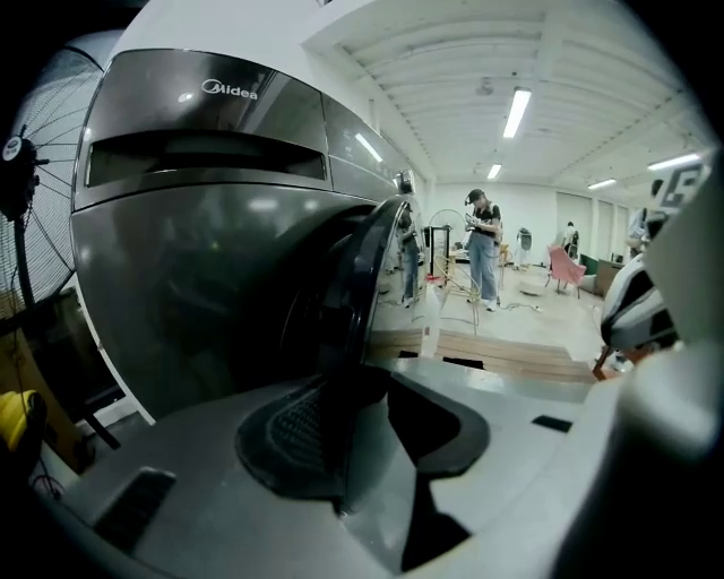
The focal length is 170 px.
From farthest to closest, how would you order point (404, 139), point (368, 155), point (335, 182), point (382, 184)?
1. point (404, 139)
2. point (382, 184)
3. point (368, 155)
4. point (335, 182)

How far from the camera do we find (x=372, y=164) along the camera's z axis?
0.736ft

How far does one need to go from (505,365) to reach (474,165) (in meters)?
5.406

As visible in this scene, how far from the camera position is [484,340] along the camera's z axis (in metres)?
1.185

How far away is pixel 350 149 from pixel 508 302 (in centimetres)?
302.5

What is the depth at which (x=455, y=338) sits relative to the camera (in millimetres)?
1265

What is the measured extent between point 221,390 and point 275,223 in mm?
142

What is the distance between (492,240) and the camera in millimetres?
1888

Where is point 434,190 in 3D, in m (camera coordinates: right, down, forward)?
(2.553, -3.440, 5.177)

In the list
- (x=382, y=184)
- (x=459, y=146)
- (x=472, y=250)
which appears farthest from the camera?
(x=459, y=146)

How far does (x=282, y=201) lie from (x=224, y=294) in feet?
0.280

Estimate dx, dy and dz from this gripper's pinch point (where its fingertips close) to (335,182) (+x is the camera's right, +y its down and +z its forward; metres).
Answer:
(-0.036, -0.170, 0.058)

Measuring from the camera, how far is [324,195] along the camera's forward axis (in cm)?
15.9

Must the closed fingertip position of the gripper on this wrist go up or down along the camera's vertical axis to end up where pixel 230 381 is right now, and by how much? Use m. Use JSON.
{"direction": "down", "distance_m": 0.021}

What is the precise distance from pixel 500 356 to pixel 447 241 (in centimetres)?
229.7

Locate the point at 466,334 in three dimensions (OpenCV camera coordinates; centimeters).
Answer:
(94.1, 40.0, 136.1)

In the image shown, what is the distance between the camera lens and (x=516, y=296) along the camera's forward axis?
229.7 cm

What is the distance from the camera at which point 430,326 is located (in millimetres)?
944

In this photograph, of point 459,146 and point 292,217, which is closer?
point 292,217

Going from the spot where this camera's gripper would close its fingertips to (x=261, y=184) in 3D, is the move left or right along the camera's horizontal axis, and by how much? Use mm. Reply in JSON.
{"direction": "left", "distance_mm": 84}

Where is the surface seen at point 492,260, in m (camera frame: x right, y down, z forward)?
(1.748, -0.385, 1.934)

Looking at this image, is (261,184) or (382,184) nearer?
(261,184)

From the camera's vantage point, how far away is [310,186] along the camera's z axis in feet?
0.471

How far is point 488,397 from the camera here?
0.573 m

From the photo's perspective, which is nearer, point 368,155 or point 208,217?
point 208,217

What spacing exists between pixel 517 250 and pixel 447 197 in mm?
2807

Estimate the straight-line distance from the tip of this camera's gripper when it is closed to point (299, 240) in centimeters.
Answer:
12.2
